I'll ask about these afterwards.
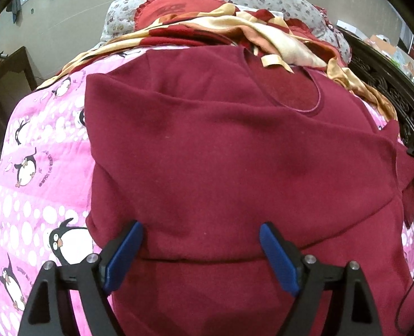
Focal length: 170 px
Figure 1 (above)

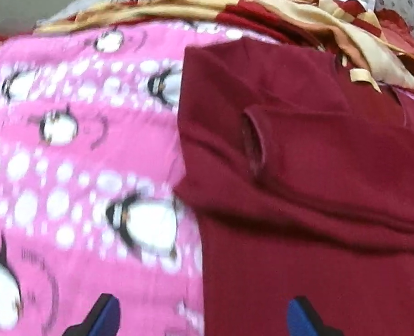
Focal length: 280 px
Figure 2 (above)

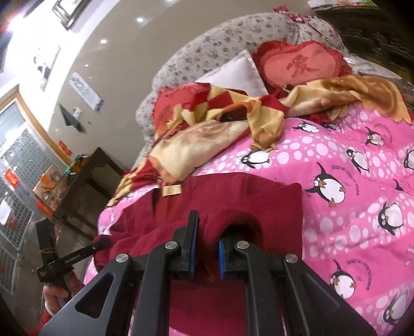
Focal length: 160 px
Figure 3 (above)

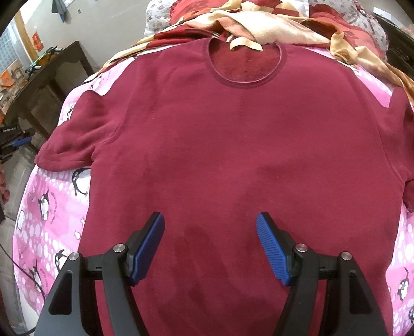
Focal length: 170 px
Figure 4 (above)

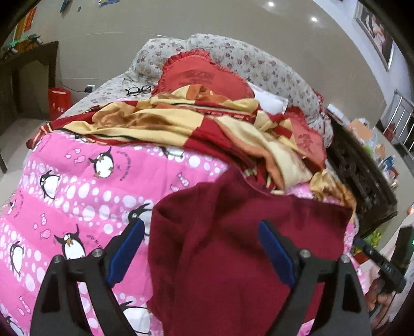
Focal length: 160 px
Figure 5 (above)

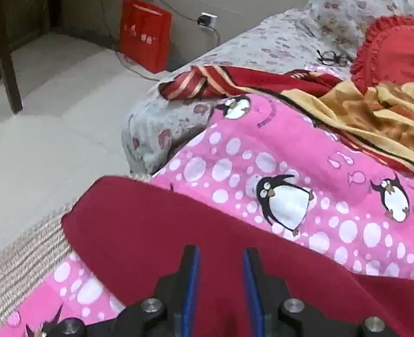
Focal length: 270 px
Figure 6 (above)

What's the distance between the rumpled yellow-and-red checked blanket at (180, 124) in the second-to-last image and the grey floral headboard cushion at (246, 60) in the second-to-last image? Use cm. It's about 63.1 centimeters.
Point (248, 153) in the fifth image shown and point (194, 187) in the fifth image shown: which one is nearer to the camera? point (194, 187) in the fifth image shown
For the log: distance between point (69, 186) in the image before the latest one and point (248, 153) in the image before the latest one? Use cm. Looks like 31.9 centimeters.
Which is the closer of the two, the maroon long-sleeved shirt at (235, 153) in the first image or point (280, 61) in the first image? It's the maroon long-sleeved shirt at (235, 153) in the first image.
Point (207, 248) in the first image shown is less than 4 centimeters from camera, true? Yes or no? No
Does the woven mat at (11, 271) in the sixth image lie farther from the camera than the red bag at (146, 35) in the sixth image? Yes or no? No
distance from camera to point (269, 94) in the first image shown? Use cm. It's roughly 15.7 centimeters from the lens.
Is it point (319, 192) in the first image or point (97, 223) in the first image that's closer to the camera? The closer one is point (97, 223) in the first image.
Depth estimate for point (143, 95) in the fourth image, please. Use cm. Somewhere near 19.8 centimeters.
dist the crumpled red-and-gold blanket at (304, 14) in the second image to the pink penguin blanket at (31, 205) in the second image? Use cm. About 41.4 centimeters, straight-line.
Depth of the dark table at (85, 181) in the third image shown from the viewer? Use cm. Estimated at 136.6 centimeters.
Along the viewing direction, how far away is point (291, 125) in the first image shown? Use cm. Around 14.3 centimeters.
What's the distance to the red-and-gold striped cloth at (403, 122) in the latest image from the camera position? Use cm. The red-and-gold striped cloth at (403, 122) in the latest image sits about 28.9 centimeters away.
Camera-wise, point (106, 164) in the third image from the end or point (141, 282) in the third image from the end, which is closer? The nearer one is point (141, 282) in the third image from the end.
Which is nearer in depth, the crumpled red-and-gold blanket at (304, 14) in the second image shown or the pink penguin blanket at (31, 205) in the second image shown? The closer one is the pink penguin blanket.
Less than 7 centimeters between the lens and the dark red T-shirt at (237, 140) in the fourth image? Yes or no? No
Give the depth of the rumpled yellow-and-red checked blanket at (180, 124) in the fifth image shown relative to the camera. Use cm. It's 28.5 centimeters away.
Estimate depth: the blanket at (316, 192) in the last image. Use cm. Its depth is about 22.5 centimeters.
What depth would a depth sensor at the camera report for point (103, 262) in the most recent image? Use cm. About 17.4 centimeters.
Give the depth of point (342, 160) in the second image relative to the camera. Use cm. The camera is 22.7 centimeters from point (342, 160) in the second image.
